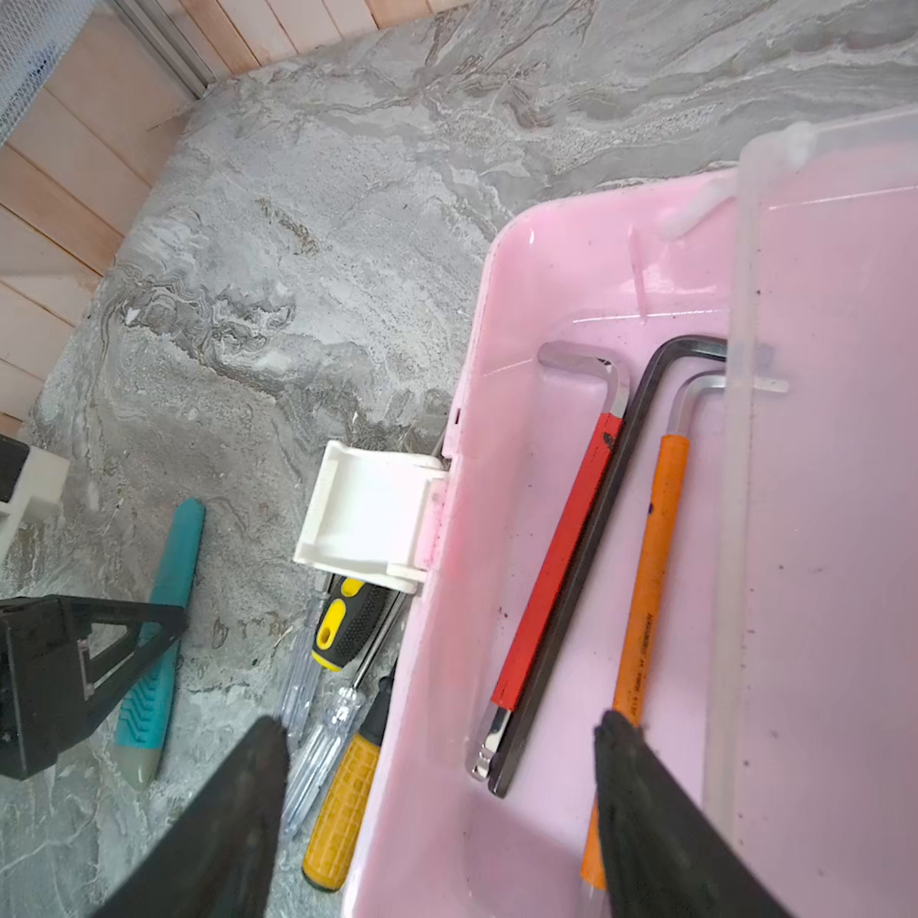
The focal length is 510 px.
Prompt: For alignment with the amber-handled screwdriver located at [344, 812], how should the TCP move across and up or down in its own frame?
Response: left: 3.4 cm; down: 13.8 cm

Prompt: After going 3 cm forward, am I still short of the amber-handled screwdriver located at [344, 812]?
Response: yes

Prompt: How far is the pink case located at [525, 263] from where the fingertips are?
Response: 19.1 cm

Prompt: After going 9.2 cm forward, am I still short of the red-sleeved hex key located at [558, 557]?
Response: yes

Prompt: What's the sideways correction so the jaws line up with the small yellow-and-black screwdriver located at [340, 624]?
Response: left: 4.0 cm

Prompt: What's the distance from the claw tips to the orange-sleeved hex key located at [654, 580]?
Response: 13.8 cm

Prompt: how far forward along the approach axis is the small yellow-and-black screwdriver located at [340, 624] relative to the finger tips
Response: 12.2 cm

